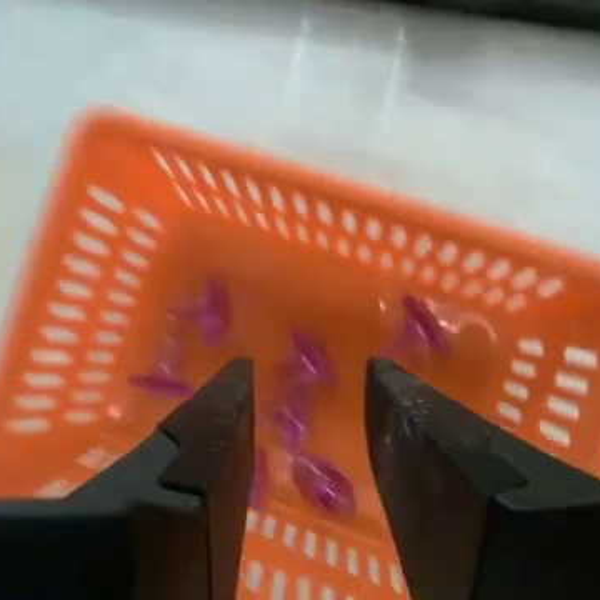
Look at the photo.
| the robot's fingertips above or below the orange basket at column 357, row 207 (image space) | below |
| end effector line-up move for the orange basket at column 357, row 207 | 12 millimeters right / 29 millimeters up |
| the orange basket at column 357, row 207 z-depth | 138 millimeters |
